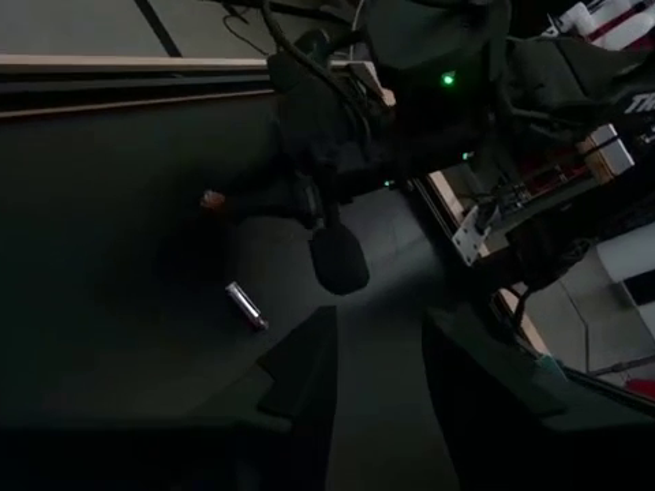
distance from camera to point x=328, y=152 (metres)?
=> Looks like 0.275 metres.
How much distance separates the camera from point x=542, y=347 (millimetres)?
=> Approximately 786 millimetres.
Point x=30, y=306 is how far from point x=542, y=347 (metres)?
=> Roughly 0.790 metres in a straight line.
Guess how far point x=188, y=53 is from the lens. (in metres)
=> Around 1.800 metres.
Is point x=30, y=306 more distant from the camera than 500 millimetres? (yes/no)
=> no
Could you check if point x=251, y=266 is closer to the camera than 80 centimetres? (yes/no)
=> yes
